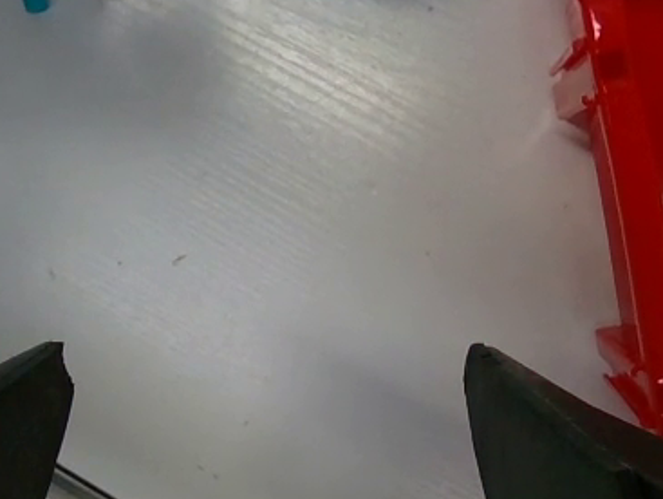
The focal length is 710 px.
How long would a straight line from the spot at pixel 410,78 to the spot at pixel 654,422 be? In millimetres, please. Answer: around 144mm
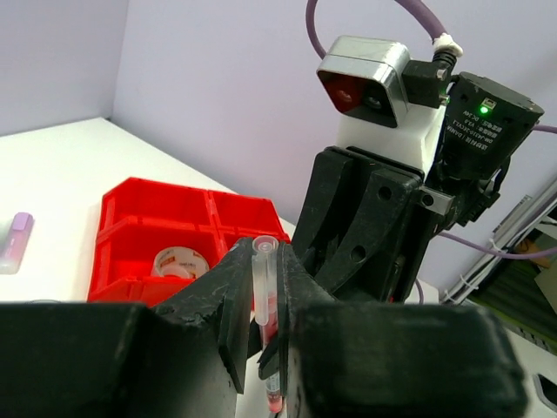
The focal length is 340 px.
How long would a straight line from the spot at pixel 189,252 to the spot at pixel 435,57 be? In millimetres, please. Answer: around 473mm
